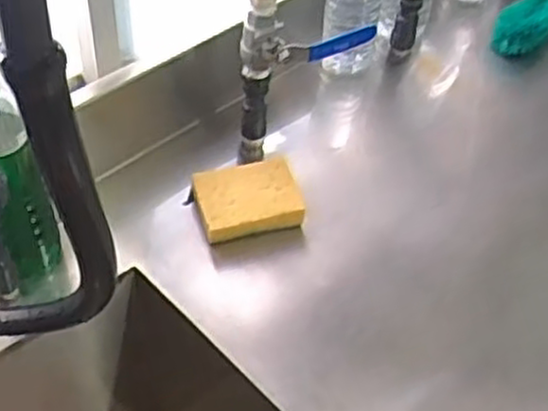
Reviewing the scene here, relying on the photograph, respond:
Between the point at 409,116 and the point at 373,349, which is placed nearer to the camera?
the point at 373,349

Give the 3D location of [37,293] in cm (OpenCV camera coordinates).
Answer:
(-22.3, 8.2, 68.8)

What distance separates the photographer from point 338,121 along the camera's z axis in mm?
984

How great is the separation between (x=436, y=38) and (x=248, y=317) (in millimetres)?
593

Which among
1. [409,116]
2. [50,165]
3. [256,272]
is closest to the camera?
[50,165]

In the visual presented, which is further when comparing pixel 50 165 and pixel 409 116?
pixel 409 116

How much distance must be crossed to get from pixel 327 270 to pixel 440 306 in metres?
0.109

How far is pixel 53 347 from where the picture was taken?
3.214ft

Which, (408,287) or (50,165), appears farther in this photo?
(408,287)

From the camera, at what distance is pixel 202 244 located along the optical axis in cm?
75.4

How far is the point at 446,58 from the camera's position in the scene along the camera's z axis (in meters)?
1.110

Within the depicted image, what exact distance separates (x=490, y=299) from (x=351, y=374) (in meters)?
0.154

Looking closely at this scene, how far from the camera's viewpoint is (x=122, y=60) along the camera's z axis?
799 millimetres

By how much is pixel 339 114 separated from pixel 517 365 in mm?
421

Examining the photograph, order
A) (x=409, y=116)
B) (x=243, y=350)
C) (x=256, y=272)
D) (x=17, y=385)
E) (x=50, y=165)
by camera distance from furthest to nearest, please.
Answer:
(x=409, y=116)
(x=17, y=385)
(x=256, y=272)
(x=243, y=350)
(x=50, y=165)

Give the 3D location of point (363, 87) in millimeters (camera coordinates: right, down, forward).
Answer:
(112, -147, 973)

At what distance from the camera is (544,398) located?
650 mm

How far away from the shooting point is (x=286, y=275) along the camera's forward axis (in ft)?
2.362

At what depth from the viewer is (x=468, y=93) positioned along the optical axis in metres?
1.145

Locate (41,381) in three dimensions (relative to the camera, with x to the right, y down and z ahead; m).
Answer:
(-0.307, 0.232, 0.958)

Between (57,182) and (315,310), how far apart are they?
1.240 ft

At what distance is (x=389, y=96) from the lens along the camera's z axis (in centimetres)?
99.7

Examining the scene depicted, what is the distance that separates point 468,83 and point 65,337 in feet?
2.246
